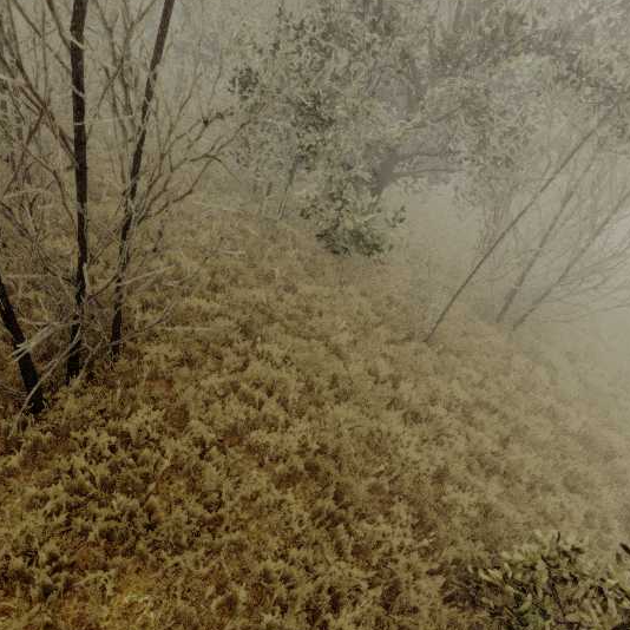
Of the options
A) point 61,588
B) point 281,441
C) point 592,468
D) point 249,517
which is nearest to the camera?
point 61,588

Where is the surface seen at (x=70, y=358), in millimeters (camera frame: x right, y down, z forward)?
(-3110, 553, 4780)

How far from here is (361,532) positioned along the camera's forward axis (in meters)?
4.78

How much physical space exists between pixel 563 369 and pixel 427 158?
1031 cm

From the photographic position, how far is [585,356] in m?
12.3

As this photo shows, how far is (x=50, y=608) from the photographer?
3471mm

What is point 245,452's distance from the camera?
5.51 meters

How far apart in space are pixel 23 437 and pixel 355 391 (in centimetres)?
490

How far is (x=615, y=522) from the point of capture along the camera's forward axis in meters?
6.77

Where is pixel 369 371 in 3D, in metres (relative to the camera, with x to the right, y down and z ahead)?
(1.15, 1.19, 7.89)

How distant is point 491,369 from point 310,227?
7.68 metres

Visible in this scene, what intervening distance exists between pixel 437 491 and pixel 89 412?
17.1ft

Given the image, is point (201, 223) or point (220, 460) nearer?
point (220, 460)

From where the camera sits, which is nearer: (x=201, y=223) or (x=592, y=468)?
(x=592, y=468)

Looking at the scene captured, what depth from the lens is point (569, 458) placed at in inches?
290

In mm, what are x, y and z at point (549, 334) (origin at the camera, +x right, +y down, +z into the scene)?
(8024, 684, 12937)

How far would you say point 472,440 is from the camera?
6926 mm

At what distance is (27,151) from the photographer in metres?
2.66

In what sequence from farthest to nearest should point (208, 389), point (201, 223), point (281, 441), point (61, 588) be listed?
1. point (201, 223)
2. point (208, 389)
3. point (281, 441)
4. point (61, 588)

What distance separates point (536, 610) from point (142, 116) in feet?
20.9

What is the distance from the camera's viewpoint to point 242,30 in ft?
14.1

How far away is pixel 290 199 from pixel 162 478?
10.5 m
